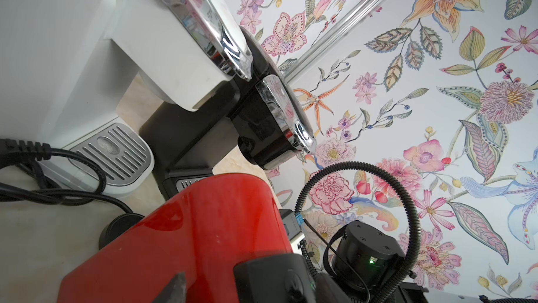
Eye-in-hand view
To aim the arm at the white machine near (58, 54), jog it 151 millimeters left and 95 millimeters up.
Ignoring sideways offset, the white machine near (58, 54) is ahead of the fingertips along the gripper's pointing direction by 115 millimeters.
